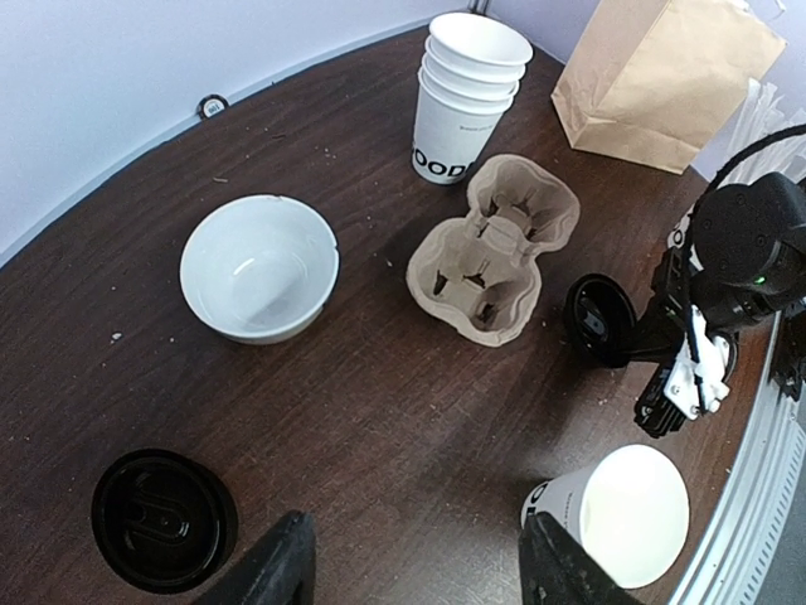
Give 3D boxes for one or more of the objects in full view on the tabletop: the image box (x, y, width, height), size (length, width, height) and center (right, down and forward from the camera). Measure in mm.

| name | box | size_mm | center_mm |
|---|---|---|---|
| white bowl | [180, 195, 159, 149] | [115, 114, 65] | [-109, -17, 317] |
| cardboard cup carrier | [407, 155, 172, 192] | [207, 103, 48] | [85, -50, 376] |

